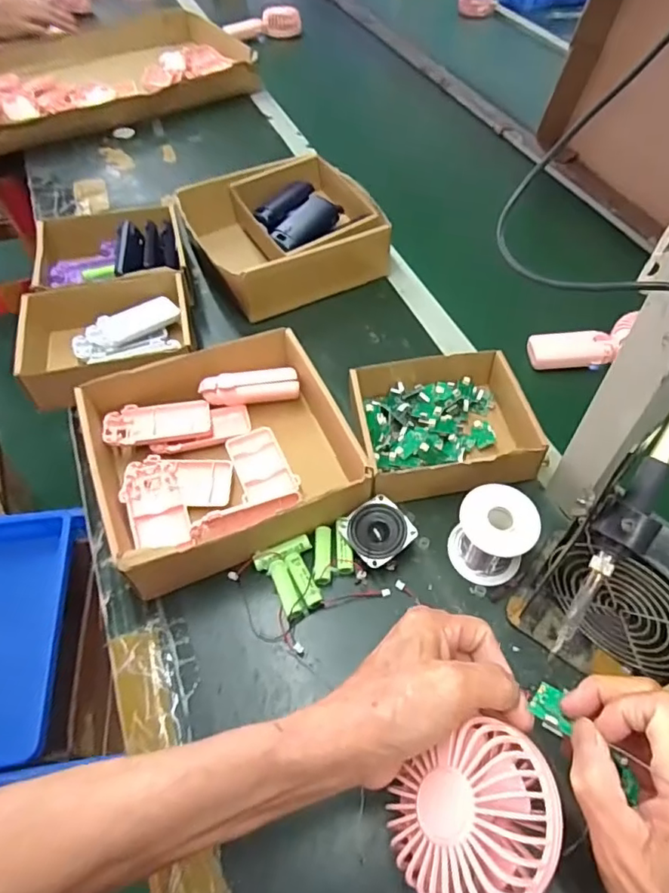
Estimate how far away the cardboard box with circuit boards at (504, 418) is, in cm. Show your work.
Edge pixels: (361, 443), (534, 413)
Real span ≈ 17.5 cm
Span in pixels = √((534 − 361)² + (443 − 413)²) = 176 px
Focal length ≈ 550 px
Depth = focal length × real span / span in pixels = 550 × 17.5 / 176 = 54.7 cm
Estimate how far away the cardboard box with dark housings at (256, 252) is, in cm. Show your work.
Edge pixels: (207, 261), (374, 200)
Real span ≈ 23.5 cm
Span in pixels = √((374 − 207)² + (261 − 200)²) = 178 px
Depth = focal length × real span / span in pixels = 550 × 23.5 / 178 = 72.6 cm
